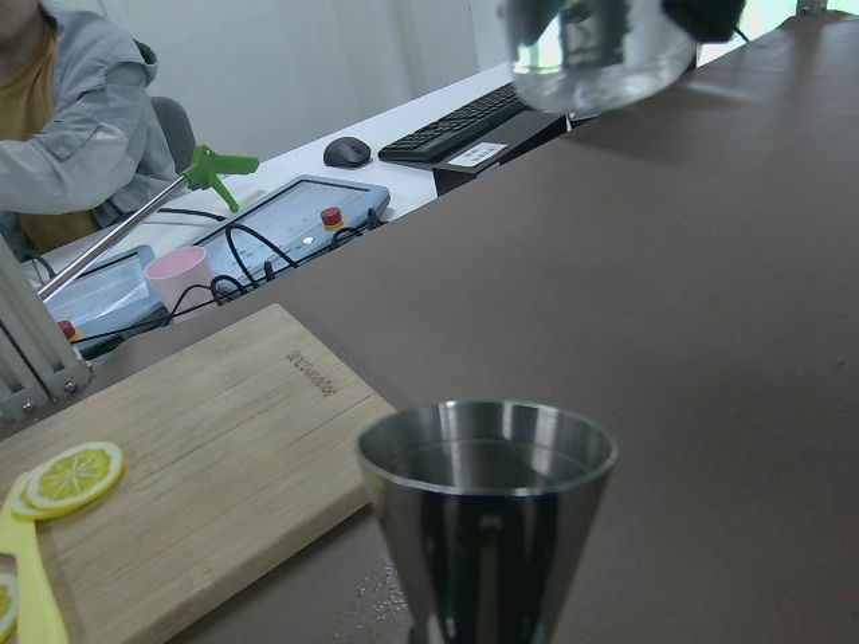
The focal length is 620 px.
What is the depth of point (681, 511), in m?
0.323
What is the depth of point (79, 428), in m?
0.454
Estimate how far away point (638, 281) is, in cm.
50.1
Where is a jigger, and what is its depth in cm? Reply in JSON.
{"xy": [486, 503], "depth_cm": 14.3}
